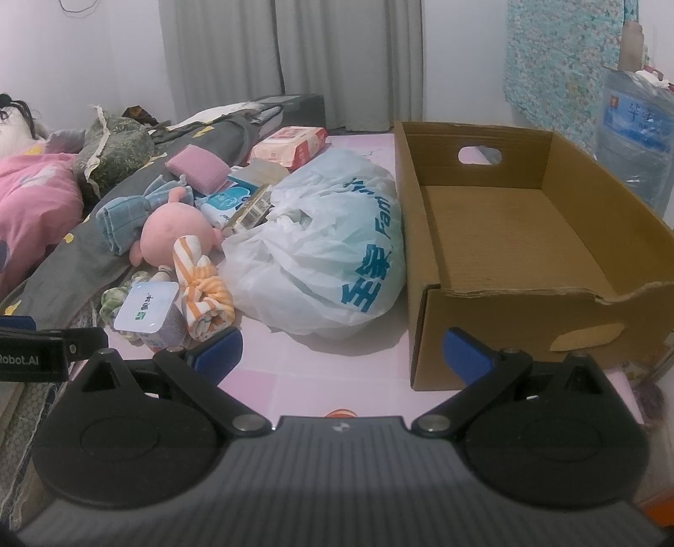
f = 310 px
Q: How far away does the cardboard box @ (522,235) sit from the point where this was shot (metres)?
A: 0.383 m
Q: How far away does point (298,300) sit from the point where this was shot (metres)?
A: 0.253 m
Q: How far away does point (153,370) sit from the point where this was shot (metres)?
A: 0.074 m
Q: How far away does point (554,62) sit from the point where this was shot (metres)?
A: 1.019 m
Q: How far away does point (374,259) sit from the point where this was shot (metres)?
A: 0.248 m
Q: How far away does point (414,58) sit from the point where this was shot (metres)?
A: 1.939 m
